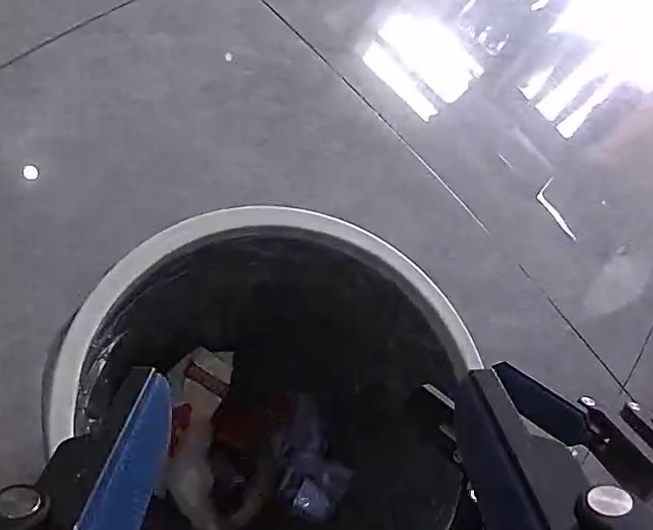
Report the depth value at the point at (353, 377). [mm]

The depth is 434 millimetres.

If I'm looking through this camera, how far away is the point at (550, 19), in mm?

About 1016 millimetres.

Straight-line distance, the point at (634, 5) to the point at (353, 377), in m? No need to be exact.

Best guess: 1.21 metres.

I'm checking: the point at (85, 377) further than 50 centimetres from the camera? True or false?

false

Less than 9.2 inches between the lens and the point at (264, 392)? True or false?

false

